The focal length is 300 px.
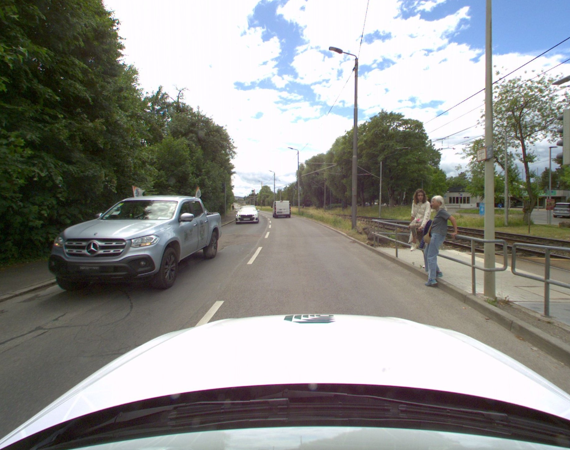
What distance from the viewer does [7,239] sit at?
7849mm

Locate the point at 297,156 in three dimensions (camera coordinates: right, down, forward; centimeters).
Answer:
(182, -893, 3937)

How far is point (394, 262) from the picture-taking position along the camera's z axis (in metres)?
7.49

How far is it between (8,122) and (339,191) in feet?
232

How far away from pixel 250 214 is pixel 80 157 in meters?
17.5

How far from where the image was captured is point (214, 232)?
29.5ft

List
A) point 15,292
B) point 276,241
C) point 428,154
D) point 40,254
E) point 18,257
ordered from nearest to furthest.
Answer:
point 15,292 → point 18,257 → point 40,254 → point 276,241 → point 428,154

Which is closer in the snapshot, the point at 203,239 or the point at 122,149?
the point at 203,239

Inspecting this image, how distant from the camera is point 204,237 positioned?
8.10 meters

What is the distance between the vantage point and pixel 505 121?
2351 cm

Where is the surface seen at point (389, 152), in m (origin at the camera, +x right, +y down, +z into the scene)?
(15.23, -10.29, 42.29)

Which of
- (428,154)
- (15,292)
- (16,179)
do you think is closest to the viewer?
(15,292)

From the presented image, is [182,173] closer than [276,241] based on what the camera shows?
No

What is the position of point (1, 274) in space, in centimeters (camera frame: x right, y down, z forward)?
(-592, 100, 690)

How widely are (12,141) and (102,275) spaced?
4590mm

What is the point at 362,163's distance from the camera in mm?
52741

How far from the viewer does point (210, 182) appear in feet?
76.7

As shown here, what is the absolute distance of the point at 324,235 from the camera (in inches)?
549

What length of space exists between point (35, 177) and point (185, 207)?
3.43 metres

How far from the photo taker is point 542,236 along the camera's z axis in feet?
51.4

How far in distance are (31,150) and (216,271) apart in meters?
5.32

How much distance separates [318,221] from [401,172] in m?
27.0

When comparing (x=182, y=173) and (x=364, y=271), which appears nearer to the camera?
(x=364, y=271)
